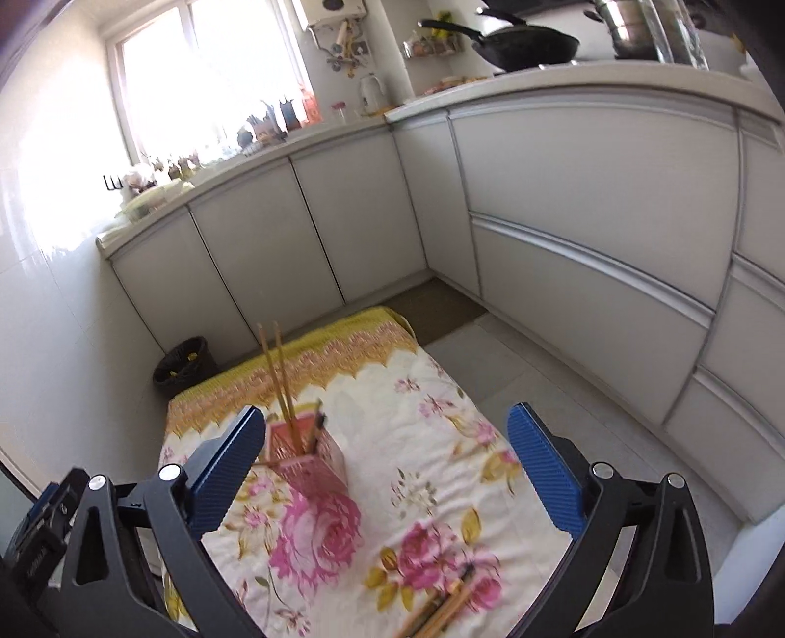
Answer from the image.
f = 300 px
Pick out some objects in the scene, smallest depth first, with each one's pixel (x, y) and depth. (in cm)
1. floral tablecloth: [435, 491], 34.3 cm
2. pink pen holder: [322, 471], 34.4 cm
3. black trash bin: [191, 362], 82.5 cm
4. brown floor mat: [434, 309], 122.7 cm
5. electric kettle: [374, 99], 125.2 cm

